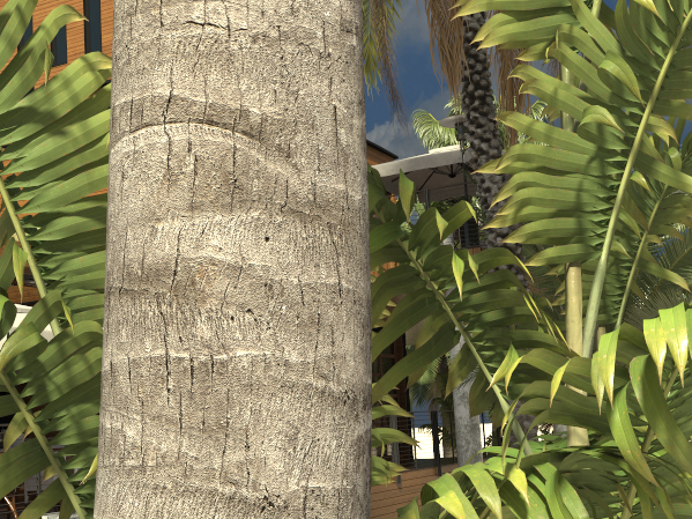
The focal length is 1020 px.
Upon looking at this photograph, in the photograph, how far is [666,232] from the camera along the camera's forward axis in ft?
19.3

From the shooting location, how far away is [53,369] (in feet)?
9.02

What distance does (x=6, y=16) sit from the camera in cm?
282

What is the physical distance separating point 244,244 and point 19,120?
1711mm

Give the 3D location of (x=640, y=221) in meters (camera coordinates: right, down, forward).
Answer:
(1.06, -0.14, 3.66)

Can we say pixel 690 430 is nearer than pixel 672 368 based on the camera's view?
No

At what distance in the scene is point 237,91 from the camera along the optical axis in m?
1.43

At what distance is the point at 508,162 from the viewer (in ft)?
10.3

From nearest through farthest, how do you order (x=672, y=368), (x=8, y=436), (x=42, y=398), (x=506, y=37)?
(x=672, y=368)
(x=42, y=398)
(x=8, y=436)
(x=506, y=37)

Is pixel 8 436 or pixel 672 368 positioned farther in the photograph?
pixel 8 436

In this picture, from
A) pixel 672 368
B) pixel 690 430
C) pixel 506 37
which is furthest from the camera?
pixel 506 37

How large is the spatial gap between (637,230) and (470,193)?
45.7 ft

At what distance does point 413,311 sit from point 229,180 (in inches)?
78.4

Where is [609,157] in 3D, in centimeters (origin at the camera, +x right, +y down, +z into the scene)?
(84, -32, 326)

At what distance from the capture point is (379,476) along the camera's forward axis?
16.9ft

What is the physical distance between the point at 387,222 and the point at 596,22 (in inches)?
38.5

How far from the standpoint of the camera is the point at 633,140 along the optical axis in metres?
3.32

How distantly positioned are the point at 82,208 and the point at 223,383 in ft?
5.74

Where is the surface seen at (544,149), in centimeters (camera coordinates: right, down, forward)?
(62, -34, 322)

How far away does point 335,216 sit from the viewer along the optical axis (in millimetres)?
1456

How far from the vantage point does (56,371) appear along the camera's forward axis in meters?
2.75

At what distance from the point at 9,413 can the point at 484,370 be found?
1409 millimetres

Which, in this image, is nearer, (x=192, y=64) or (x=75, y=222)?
(x=192, y=64)
